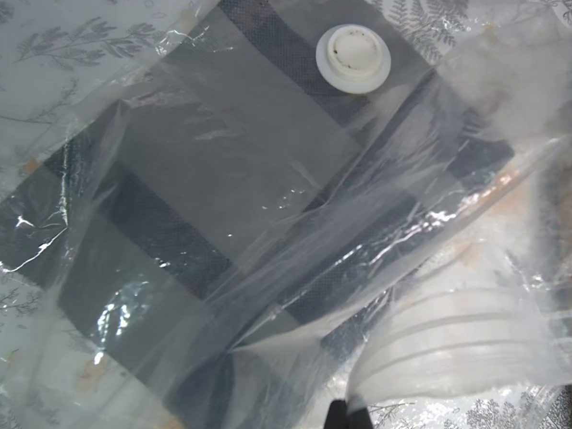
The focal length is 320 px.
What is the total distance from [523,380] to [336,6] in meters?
0.32

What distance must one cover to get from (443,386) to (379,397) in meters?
0.05

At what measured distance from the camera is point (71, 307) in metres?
0.25

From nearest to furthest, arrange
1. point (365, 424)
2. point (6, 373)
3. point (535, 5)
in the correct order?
1. point (365, 424)
2. point (6, 373)
3. point (535, 5)

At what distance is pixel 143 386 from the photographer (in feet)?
0.77

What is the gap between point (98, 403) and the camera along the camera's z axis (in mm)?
236

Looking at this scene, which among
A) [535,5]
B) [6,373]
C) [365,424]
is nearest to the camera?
[365,424]

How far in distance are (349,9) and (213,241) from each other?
0.21m

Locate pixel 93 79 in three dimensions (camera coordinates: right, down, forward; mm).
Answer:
(-140, -93, 274)

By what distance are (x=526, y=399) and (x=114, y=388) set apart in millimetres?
299

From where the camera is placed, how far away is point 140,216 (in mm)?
254

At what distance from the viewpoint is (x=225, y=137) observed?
258 mm

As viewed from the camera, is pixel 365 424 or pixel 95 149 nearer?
pixel 365 424

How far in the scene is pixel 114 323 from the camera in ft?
0.79

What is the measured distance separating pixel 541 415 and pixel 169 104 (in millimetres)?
361

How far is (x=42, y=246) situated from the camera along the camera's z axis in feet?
0.84

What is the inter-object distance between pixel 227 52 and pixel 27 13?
0.489 ft

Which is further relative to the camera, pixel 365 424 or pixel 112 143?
pixel 112 143

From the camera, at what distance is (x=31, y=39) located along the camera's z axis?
0.926 feet

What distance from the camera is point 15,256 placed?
256 millimetres

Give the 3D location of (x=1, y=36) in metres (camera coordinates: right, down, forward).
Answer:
(-0.205, -0.122, 0.284)

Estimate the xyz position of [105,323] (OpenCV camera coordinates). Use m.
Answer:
(-0.120, 0.070, 0.243)

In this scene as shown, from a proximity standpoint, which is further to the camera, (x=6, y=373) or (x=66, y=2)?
(x=66, y=2)
